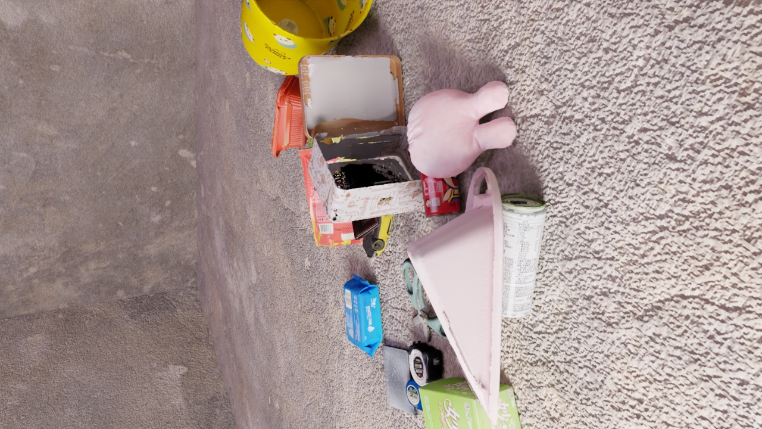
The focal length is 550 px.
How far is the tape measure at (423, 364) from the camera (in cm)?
92.7
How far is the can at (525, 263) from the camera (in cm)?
67.2
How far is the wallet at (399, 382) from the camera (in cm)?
103.8
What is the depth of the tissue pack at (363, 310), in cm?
111.4
